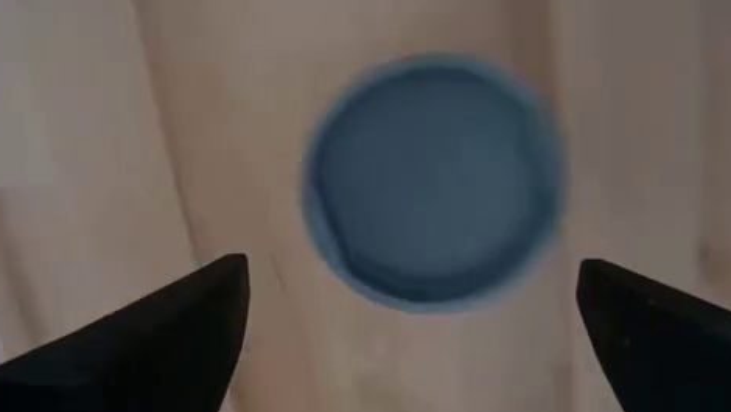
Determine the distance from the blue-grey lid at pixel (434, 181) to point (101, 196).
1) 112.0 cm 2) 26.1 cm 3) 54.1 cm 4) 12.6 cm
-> 4)
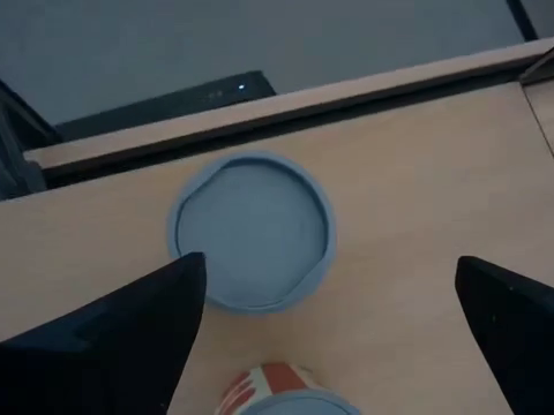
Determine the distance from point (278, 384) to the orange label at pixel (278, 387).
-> 0.6 cm
